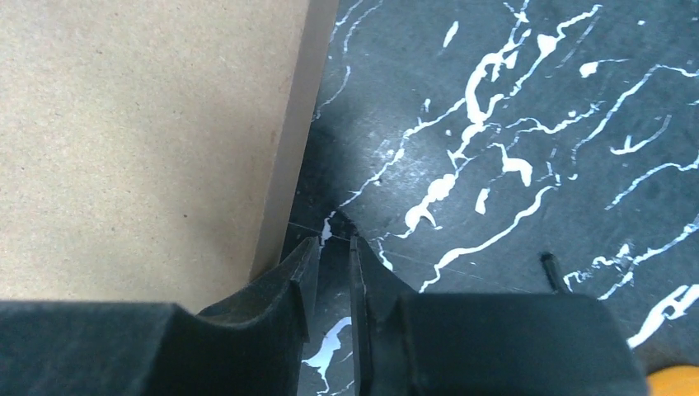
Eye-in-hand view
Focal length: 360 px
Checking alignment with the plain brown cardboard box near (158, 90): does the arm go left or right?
left

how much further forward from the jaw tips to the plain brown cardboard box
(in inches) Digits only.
1.5

